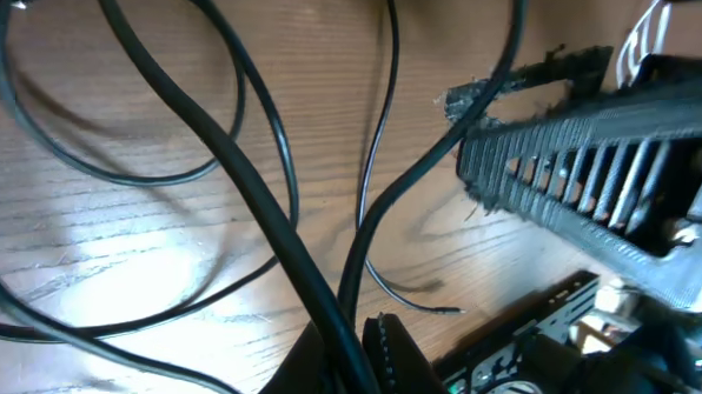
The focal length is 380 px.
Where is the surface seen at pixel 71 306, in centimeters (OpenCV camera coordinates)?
(-14.5, 5.7, 19.9)

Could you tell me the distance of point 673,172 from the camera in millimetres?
101

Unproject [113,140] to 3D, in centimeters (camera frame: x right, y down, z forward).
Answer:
(-11.8, -2.8, 19.1)

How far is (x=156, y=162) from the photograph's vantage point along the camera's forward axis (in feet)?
0.673

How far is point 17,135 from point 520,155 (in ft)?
0.680

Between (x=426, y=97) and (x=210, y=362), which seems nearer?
(x=210, y=362)

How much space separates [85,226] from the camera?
0.635ft

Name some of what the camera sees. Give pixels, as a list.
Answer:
- black cables (266, 222)

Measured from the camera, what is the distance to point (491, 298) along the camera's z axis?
0.435 metres

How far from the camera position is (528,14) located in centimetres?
35.3

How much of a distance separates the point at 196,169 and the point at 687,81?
0.695 feet

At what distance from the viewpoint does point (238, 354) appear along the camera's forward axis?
0.864ft

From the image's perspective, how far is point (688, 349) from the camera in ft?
1.142

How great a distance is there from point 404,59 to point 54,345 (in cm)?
27.7

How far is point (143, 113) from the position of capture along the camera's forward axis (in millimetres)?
196

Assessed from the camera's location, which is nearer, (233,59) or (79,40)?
(79,40)

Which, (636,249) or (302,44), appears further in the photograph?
(302,44)

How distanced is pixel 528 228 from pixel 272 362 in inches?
12.78
